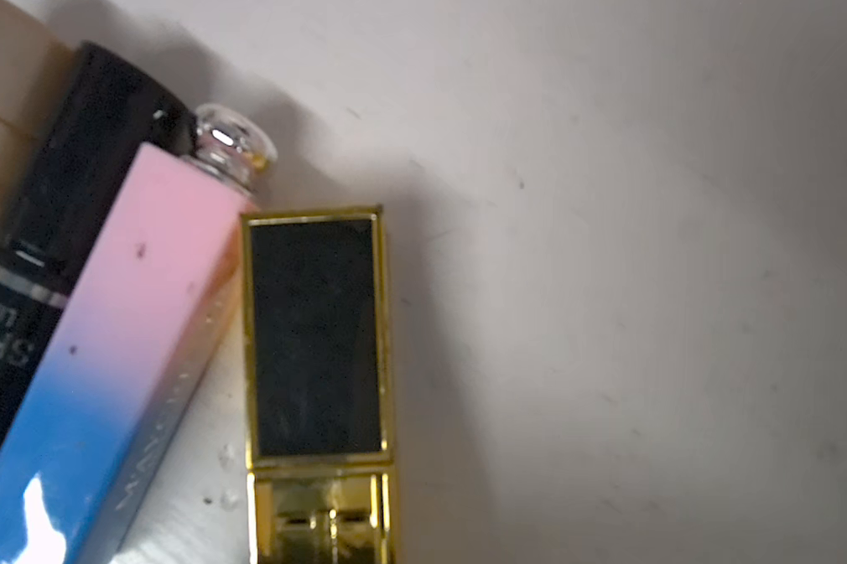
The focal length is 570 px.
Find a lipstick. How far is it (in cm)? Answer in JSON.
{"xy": [322, 474], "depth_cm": 8.7}
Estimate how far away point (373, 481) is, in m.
0.088
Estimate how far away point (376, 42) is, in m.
0.108
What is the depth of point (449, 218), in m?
0.108
